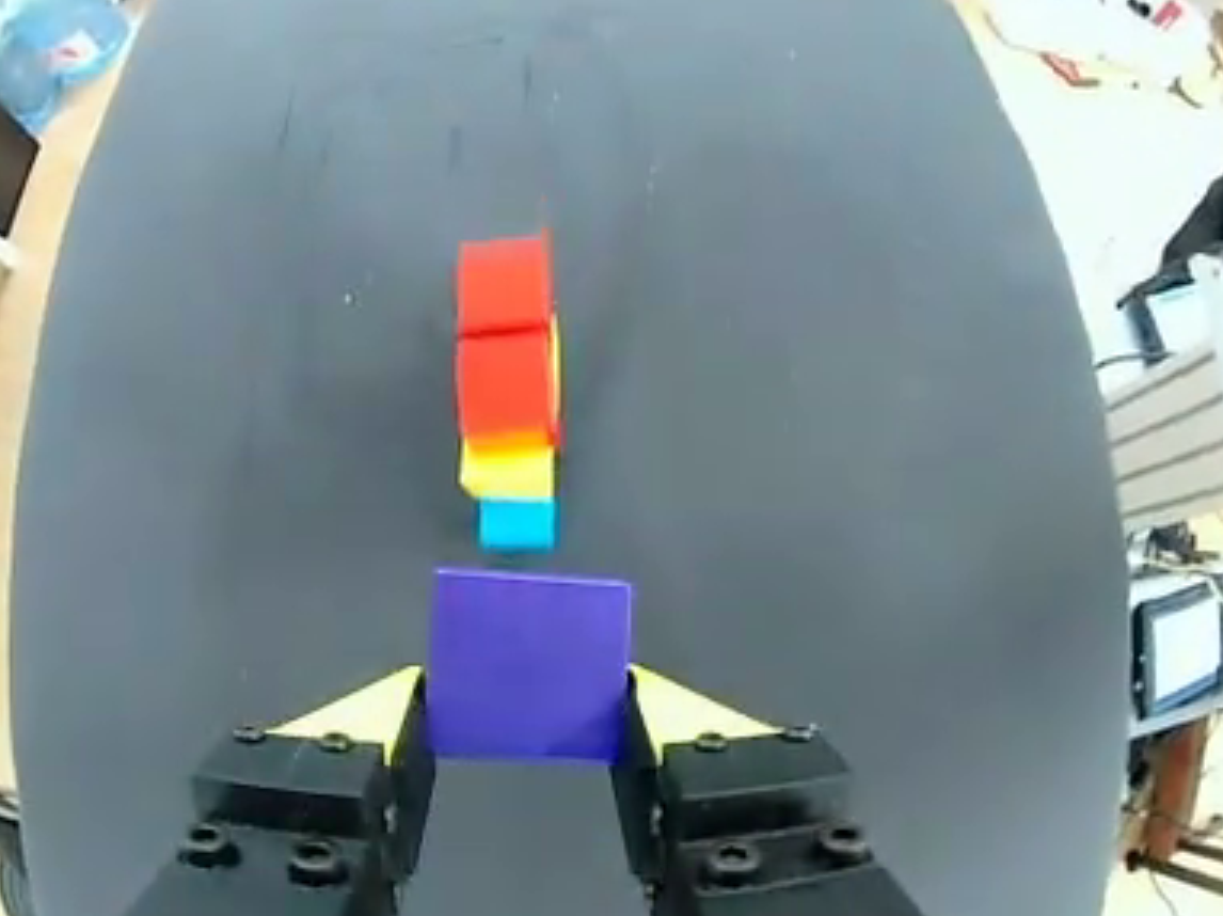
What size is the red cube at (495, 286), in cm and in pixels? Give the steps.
Real span ≈ 3.0 cm
Edges: (459, 289), (548, 282)
Span in the image = sqrt((548 - 459)^2 + (289 - 282)^2) = 89 px
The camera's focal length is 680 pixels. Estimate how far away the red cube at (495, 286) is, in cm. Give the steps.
Depth = focal length * real span / span in the image = 680 * 3.0 / 89 = 22.9 cm
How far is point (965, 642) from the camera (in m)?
0.274
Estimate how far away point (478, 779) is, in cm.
28.5
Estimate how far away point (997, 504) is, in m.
0.290
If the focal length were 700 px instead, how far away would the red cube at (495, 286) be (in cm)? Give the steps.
Depth = focal length * real span / span in the image = 700 * 3.0 / 89 = 23.6 cm
